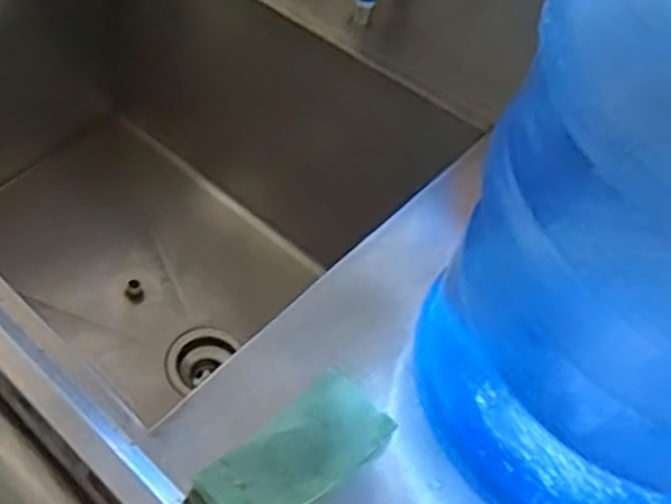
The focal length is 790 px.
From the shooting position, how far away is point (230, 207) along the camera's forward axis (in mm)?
1249

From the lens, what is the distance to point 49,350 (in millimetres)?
610

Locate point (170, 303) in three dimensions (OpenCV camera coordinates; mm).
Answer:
(-236, 71, 1094)

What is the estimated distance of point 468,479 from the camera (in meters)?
0.589

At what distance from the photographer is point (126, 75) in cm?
114.5

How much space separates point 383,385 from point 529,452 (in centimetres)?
11.1

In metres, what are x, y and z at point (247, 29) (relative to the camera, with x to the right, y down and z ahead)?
(-0.137, -0.340, 1.181)

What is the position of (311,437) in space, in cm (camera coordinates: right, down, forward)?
(-2.0, 12.8, 56.3)

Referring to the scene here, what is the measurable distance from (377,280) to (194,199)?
1.959 feet

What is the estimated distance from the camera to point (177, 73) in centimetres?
118.7

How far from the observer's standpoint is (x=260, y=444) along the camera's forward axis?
557 mm

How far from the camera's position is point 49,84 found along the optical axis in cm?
106.4

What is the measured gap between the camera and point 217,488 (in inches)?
20.95

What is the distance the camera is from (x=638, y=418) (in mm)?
503
